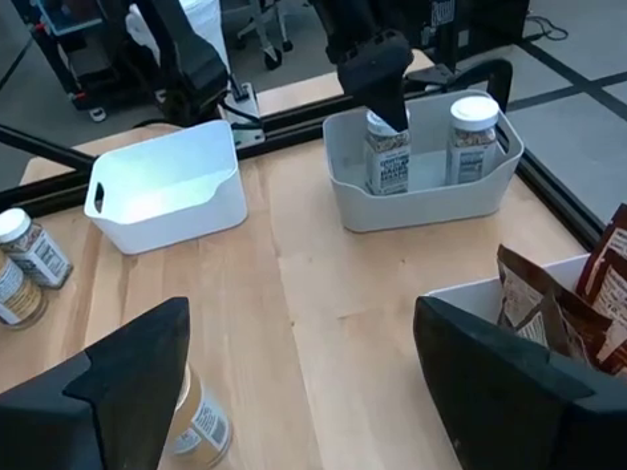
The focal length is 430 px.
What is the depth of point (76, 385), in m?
0.062
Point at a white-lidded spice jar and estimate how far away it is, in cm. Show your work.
Pixel: (21, 236)
Edges: (0, 215), (65, 280)
Apparent size = √((65 − 0)² + (280 − 215)²) = 92 px
Physical size ≈ 11.1 cm
Distance = focal length × physical size / apparent size = 430 × 11.1 / 92 = 51.9 cm
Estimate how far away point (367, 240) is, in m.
0.493
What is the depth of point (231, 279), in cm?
50.1
